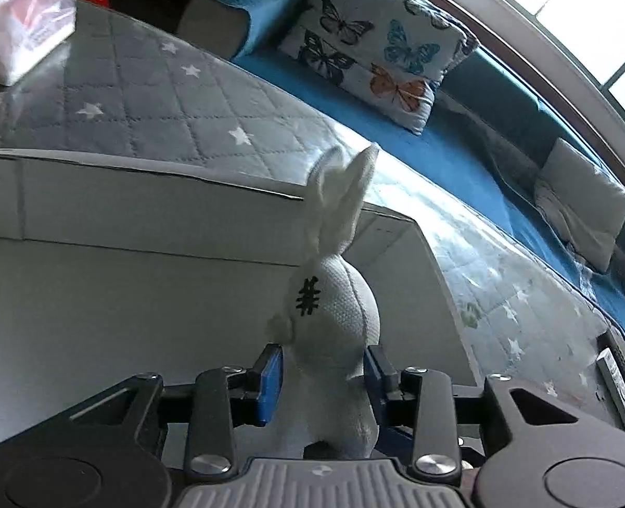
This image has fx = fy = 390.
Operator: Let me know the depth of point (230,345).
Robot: Around 0.215 metres.
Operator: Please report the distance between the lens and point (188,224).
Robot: Around 0.209 metres.
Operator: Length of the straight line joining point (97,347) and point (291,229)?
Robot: Around 0.133 metres.
